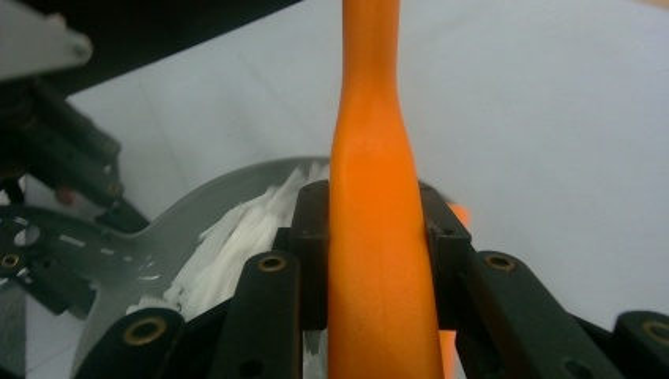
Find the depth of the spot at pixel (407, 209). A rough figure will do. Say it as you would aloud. Eighty-four millimetres.
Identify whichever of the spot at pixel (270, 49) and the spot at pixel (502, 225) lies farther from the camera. The spot at pixel (270, 49).
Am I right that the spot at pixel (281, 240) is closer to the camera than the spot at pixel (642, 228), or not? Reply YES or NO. YES.
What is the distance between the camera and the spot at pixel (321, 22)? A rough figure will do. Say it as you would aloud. Three hundred forty-four millimetres.
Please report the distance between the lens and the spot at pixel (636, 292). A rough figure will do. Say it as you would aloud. One hundred fifty-six millimetres.
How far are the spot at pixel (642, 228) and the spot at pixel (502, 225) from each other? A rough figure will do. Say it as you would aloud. Sixty-seven millimetres.
